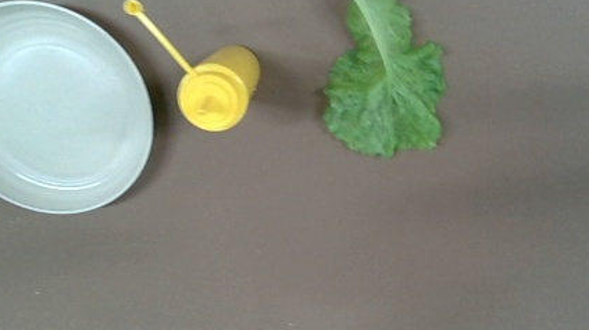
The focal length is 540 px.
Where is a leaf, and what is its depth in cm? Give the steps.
Position in the image: (385, 89)
Endpoints: (336, 64), (442, 73)
Size in pixels = sqrt((442 - 336)**2 + (73 - 64)**2) = 106 px
True size ~ 10.0 cm
Depth = focal length * true size / size in pixels = 540 * 10.0 / 106 = 50.9 cm
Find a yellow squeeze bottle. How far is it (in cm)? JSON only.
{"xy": [216, 89], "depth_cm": 35.9}
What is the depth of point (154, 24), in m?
0.487
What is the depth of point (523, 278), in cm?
58.2
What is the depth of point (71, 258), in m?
0.570
